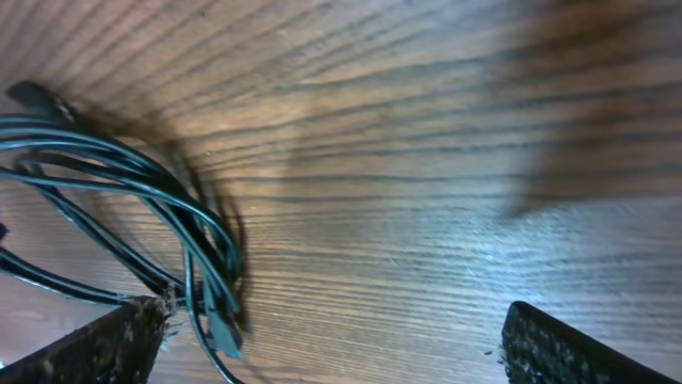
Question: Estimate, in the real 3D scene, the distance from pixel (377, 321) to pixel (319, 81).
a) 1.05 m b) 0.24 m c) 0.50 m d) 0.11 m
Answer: d) 0.11 m

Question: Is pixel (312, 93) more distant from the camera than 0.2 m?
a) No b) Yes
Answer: a) No

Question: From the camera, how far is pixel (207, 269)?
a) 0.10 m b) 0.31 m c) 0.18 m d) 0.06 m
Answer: c) 0.18 m

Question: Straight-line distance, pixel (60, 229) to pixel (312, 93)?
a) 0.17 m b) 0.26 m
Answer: b) 0.26 m

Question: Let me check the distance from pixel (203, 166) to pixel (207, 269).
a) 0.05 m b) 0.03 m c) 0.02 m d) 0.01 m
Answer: a) 0.05 m

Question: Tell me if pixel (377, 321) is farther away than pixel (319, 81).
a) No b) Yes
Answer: b) Yes

